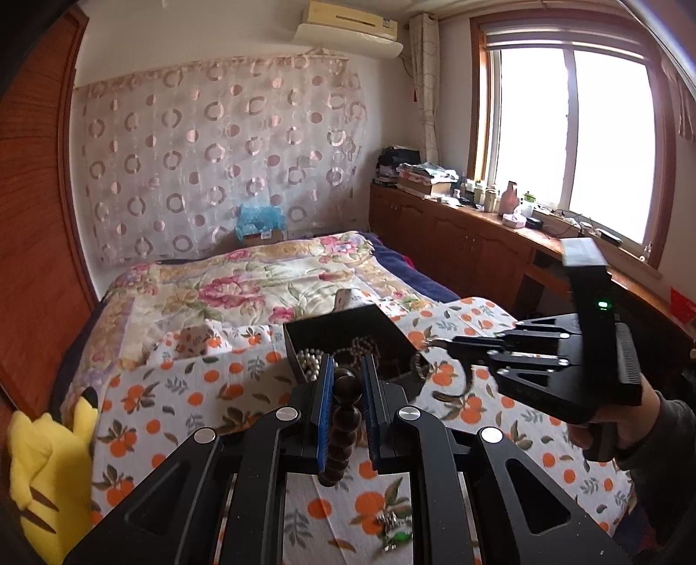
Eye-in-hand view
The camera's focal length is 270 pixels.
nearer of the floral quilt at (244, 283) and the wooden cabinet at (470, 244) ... the floral quilt
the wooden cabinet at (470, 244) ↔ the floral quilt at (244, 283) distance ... 125.3 cm
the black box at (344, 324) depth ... 35.1 cm
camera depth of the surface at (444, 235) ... 162.8 cm
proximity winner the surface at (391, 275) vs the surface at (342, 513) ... the surface at (342, 513)
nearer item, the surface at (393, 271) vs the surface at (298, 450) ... the surface at (298, 450)
